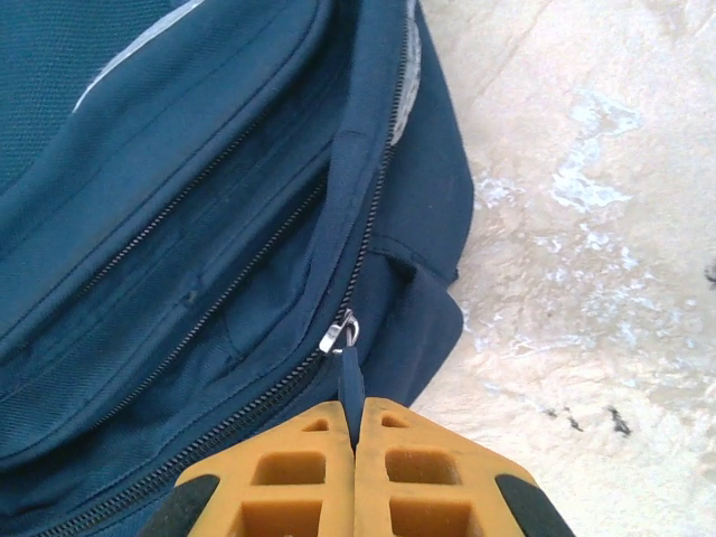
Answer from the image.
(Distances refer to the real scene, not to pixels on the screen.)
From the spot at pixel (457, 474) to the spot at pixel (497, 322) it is 5.1 inches.
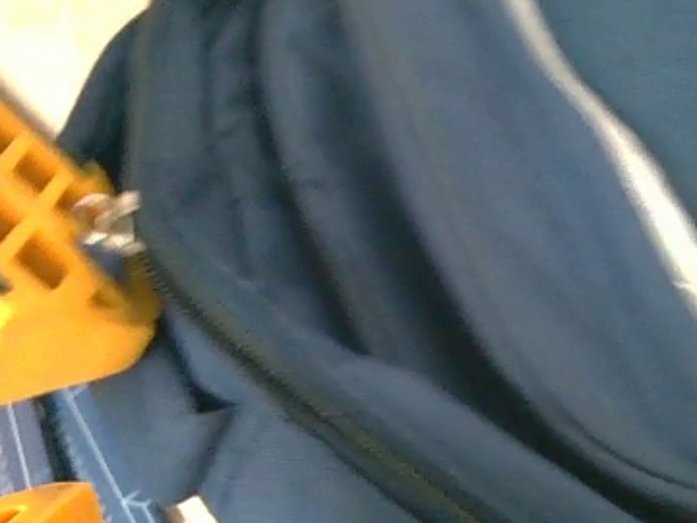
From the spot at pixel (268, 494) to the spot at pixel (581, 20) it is 6.3 inches.
